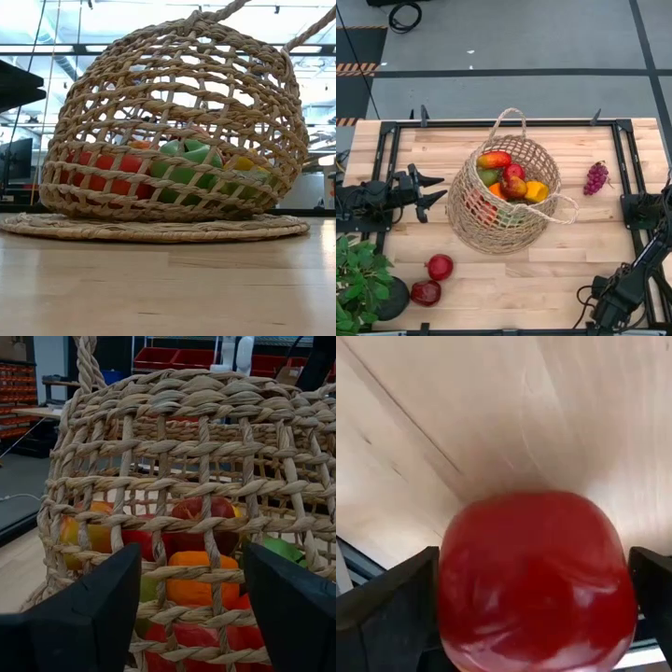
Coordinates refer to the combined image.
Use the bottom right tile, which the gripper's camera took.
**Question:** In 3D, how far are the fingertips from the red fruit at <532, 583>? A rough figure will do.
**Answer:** The red fruit at <532, 583> sits 1 in from the gripper's fingertips.

